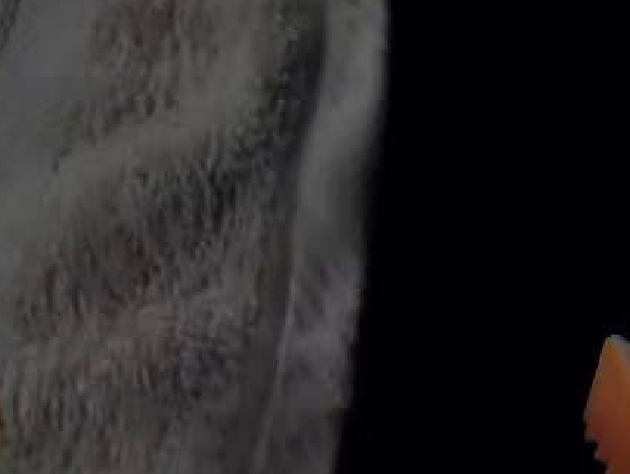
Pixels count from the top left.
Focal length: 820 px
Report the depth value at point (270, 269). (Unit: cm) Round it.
14 cm
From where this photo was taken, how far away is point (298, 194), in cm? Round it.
14 cm
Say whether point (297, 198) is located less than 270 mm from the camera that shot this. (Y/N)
Y
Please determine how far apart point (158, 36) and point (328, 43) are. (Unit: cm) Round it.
3 cm
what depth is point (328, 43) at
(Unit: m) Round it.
0.15 m
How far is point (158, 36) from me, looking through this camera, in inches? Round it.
6 in
